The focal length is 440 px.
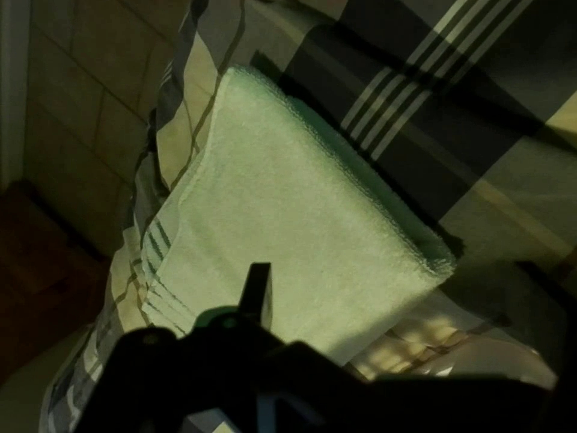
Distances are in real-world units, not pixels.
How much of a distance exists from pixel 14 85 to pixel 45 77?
186 mm

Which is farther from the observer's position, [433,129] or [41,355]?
[41,355]

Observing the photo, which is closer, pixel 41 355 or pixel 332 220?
pixel 332 220

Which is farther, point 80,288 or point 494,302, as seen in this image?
point 80,288

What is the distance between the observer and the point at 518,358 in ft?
0.994

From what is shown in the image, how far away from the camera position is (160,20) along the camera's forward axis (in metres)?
1.273

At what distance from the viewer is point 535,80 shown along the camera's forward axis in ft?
0.853

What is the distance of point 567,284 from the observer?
0.265m

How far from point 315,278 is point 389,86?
0.548 feet

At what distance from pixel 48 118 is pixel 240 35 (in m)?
1.790

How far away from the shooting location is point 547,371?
0.297m

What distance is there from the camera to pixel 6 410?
6.693 ft

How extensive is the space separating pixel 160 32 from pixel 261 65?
43.02 inches

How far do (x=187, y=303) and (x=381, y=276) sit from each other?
25.8cm

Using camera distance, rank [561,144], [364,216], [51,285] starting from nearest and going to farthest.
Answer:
[561,144]
[364,216]
[51,285]

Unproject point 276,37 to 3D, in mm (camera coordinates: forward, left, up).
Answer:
(329, 8, 133)

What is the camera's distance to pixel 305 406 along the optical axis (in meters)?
0.082

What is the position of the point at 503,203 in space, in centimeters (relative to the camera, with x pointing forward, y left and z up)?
(26.5, -13.2, 0.8)

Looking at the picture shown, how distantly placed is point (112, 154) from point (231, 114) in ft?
5.041

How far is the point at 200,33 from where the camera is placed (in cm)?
39.6

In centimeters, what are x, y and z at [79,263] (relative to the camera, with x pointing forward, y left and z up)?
(209.2, 96.4, -21.6)

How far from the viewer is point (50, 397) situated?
4.349ft

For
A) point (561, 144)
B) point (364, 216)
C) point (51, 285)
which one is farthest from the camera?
point (51, 285)
